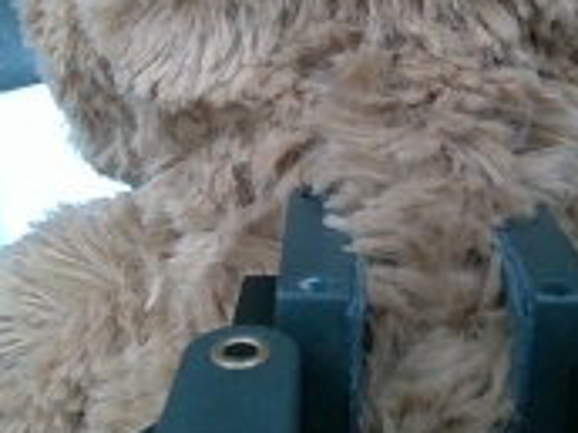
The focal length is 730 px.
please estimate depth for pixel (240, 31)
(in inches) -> 4.5 inches
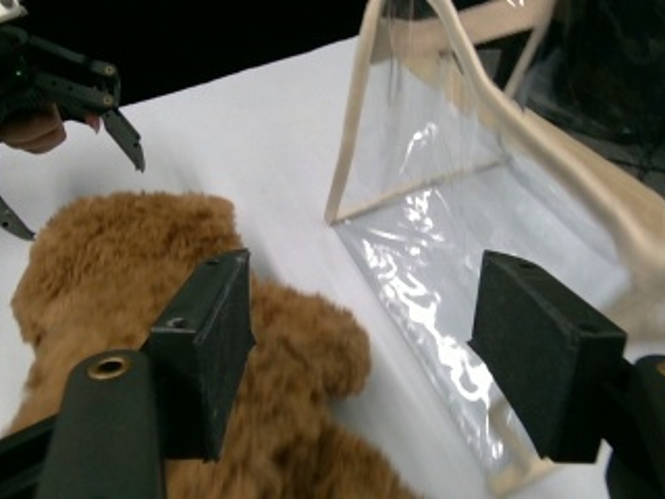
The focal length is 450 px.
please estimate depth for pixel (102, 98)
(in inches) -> 11.8 inches
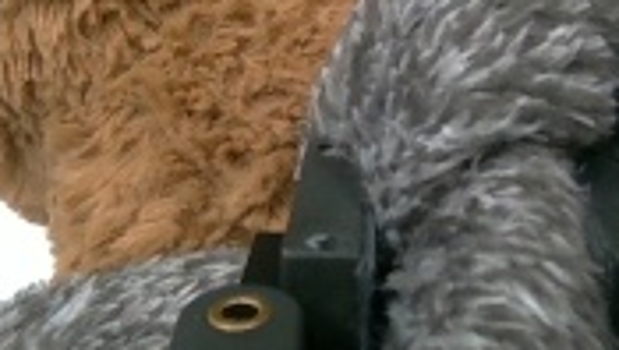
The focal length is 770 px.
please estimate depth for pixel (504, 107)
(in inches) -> 3.2 inches
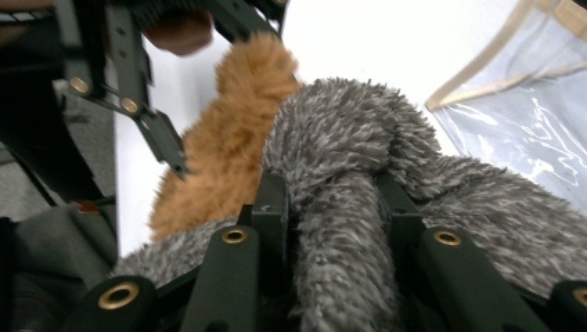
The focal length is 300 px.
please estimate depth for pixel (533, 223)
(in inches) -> 3.2 inches
